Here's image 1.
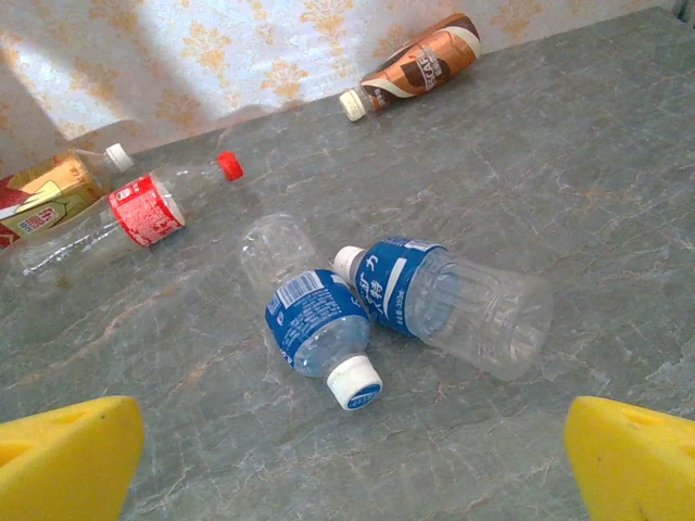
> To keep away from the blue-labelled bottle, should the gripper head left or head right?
left
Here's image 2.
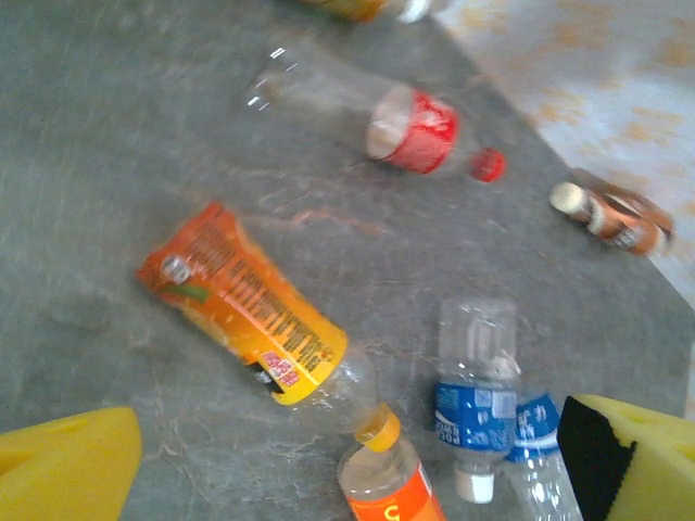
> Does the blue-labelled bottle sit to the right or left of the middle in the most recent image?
right
